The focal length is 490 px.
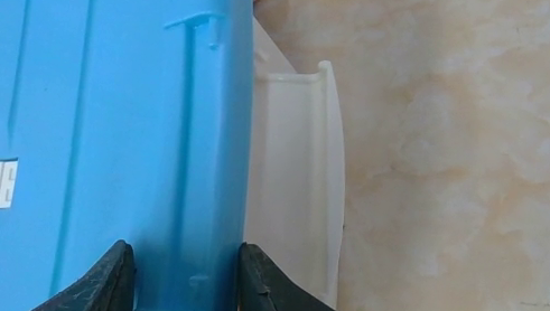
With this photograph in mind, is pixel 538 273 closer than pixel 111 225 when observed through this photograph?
No

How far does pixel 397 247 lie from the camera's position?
0.290 meters

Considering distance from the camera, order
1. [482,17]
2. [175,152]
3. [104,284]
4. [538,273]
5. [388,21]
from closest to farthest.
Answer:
[104,284], [175,152], [538,273], [482,17], [388,21]

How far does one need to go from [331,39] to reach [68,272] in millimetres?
247

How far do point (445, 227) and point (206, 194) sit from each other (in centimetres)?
18.8

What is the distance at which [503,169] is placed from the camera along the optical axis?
0.915 feet

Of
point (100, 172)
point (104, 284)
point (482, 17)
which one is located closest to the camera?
point (104, 284)

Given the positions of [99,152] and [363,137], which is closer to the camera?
[99,152]

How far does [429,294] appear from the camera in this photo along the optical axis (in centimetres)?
27.6

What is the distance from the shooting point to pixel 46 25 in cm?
19.3

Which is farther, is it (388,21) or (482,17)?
(388,21)

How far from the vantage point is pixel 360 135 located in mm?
318

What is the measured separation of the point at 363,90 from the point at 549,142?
0.347 ft

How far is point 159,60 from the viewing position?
0.159m

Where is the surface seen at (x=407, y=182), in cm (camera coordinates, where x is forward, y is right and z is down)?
(29.8, 7.6, 1.7)

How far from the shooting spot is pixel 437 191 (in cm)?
29.0

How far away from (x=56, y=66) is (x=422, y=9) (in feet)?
0.757

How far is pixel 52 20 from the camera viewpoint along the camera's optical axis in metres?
0.193

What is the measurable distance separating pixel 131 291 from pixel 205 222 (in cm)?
2.8

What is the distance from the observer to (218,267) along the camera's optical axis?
13.1cm

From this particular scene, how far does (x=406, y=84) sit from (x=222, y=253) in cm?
21.6

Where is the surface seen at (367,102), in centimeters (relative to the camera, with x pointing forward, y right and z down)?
(32.2, 5.7, -3.3)

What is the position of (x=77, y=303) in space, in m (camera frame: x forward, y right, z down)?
(0.087, -0.038, 0.028)
